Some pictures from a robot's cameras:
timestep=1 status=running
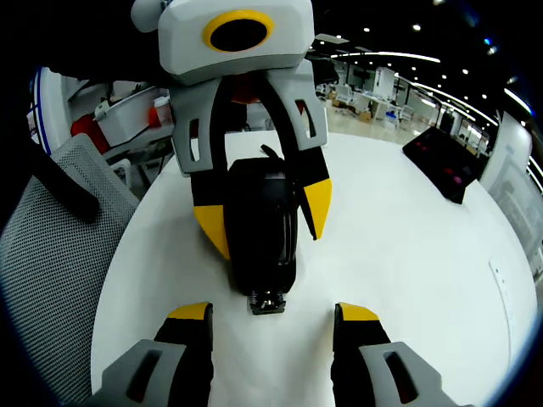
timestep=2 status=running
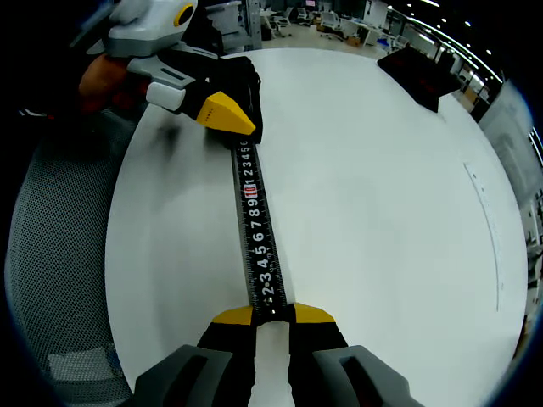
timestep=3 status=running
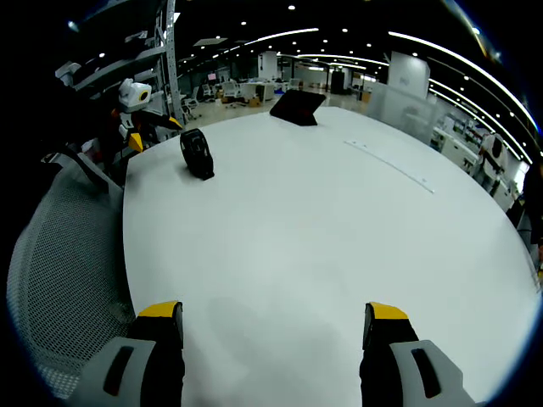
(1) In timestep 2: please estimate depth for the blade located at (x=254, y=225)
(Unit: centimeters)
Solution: Looks like 13.0 cm.
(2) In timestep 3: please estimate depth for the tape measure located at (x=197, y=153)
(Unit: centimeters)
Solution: It's roughly 30.4 cm from the lens.
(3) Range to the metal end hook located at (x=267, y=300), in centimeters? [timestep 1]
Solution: Close to 11.9 cm.
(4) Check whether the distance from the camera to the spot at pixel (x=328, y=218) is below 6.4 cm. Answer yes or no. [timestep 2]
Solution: No
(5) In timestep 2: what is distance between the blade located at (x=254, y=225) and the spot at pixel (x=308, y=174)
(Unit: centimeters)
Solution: approx 7.6 cm
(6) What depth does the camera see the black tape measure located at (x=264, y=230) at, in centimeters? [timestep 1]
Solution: Close to 10.2 cm.
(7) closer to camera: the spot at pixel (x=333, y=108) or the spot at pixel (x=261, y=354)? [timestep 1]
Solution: The spot at pixel (x=261, y=354), by the look of it.
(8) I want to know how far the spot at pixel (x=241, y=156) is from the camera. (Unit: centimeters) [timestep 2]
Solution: Depth: 15.8 cm.
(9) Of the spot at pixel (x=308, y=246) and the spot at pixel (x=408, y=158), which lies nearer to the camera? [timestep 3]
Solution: The spot at pixel (x=308, y=246) is the nearer one.
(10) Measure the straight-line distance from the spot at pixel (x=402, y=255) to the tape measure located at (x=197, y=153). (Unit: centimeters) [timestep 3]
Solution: approx 38.2 cm
